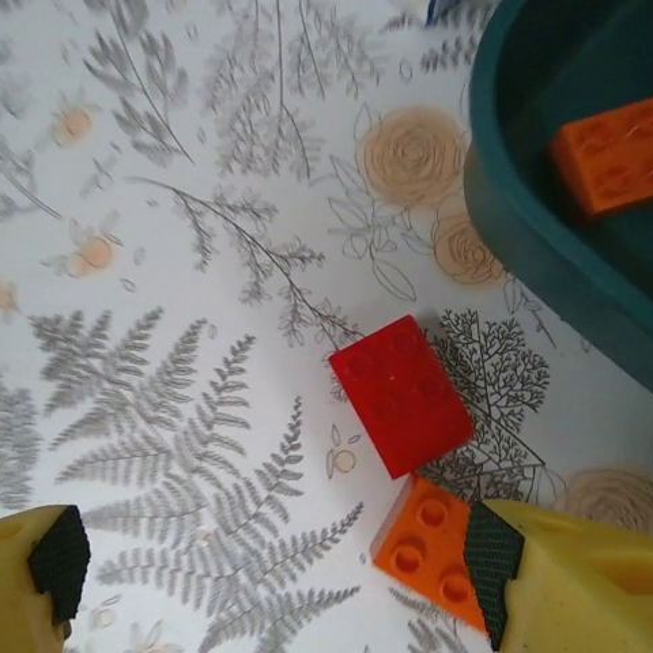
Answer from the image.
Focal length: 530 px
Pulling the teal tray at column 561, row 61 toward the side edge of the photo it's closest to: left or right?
Right.

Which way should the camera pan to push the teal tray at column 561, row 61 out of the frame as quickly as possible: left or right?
Left.

